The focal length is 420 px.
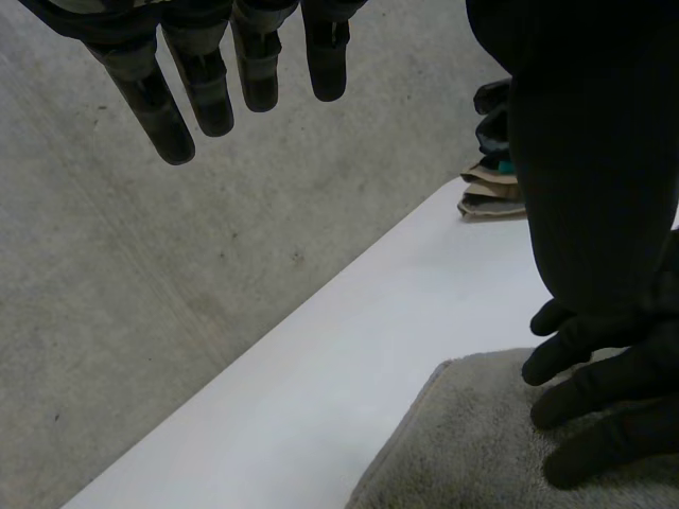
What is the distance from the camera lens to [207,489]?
406 millimetres

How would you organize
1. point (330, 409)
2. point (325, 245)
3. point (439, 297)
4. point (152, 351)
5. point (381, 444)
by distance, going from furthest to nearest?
point (325, 245), point (152, 351), point (439, 297), point (330, 409), point (381, 444)

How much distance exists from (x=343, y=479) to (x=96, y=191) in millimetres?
511

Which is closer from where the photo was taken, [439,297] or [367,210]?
[439,297]

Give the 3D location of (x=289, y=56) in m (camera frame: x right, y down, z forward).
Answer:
(-0.094, -0.370, 0.761)

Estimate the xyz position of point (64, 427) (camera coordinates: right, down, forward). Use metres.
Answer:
(-0.371, 0.228, 0.553)

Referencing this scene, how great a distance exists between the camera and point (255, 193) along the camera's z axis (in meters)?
0.715

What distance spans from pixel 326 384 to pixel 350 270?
1.086ft

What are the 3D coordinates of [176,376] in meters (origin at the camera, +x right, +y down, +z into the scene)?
(-0.250, 0.182, 0.633)

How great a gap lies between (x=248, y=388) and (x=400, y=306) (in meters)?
0.232

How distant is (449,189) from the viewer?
908mm

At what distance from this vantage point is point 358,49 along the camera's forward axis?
84.8 cm

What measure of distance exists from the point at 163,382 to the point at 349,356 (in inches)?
12.51

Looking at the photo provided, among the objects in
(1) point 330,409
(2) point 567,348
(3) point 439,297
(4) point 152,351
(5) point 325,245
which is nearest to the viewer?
(2) point 567,348

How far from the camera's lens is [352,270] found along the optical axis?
30.01 inches

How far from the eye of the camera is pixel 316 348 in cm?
55.2

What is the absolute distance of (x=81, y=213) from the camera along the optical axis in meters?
0.574

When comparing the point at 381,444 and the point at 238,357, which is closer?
the point at 381,444

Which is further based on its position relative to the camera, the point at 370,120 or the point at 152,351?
the point at 370,120

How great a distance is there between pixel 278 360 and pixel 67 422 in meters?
0.293

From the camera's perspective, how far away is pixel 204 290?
661 mm

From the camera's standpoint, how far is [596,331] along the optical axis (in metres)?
0.227

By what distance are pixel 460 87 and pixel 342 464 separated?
941mm
